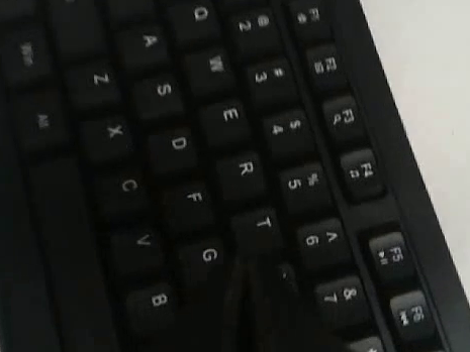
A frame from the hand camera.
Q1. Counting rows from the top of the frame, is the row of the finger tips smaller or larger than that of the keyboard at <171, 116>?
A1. The row number is larger for the finger tips.

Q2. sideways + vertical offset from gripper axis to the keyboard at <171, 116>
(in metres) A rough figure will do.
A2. Move 0.02m to the left and 0.04m up.

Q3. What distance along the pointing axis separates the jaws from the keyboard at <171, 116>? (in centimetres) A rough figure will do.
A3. Close to 6cm.

